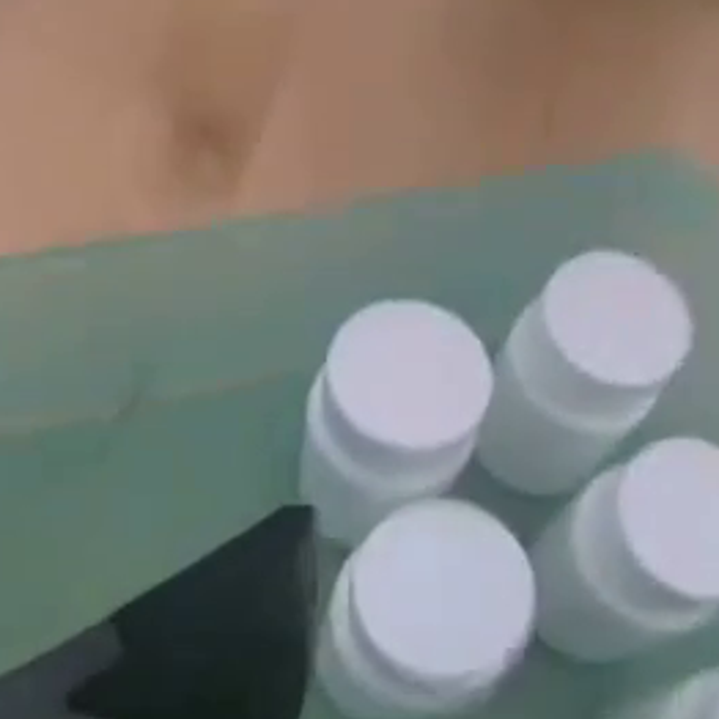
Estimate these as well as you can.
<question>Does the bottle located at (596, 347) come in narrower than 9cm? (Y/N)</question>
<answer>Y.</answer>
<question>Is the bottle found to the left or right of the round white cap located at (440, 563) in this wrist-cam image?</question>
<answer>Right.</answer>
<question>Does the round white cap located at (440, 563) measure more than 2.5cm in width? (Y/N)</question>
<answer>Y.</answer>
